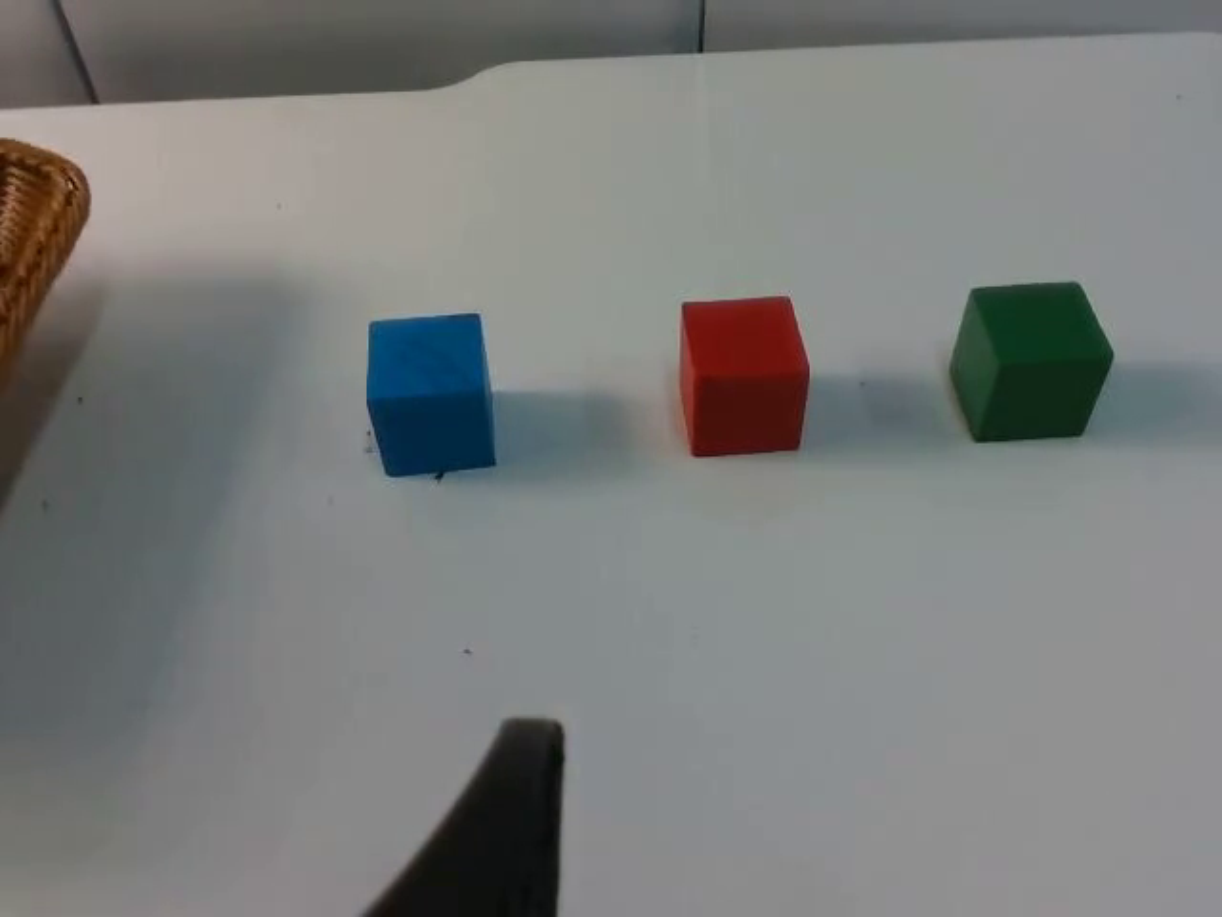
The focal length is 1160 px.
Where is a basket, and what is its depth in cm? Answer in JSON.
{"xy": [39, 232], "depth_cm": 50.6}
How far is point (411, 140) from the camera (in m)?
0.680
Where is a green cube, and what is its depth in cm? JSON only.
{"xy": [1032, 358], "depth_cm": 47.3}
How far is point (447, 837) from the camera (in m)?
0.091
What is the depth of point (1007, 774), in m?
0.406
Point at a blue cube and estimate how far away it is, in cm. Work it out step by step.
Pixel: (430, 390)
Edges: (423, 318), (435, 474)
Size in pixels = √((435 − 423)² + (474 − 318)²) = 156 px
Actual size ≈ 6.7 cm
Depth = focal length × actual size ÷ size in pixels = 1160 × 6.7 ÷ 156 = 49.8 cm
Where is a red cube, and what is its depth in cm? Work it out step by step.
Pixel: (741, 375)
Edges: (739, 298), (749, 453)
Size in pixels = √((749 − 739)² + (453 − 298)²) = 155 px
Actual size ≈ 6.7 cm
Depth = focal length × actual size ÷ size in pixels = 1160 × 6.7 ÷ 155 = 50.1 cm
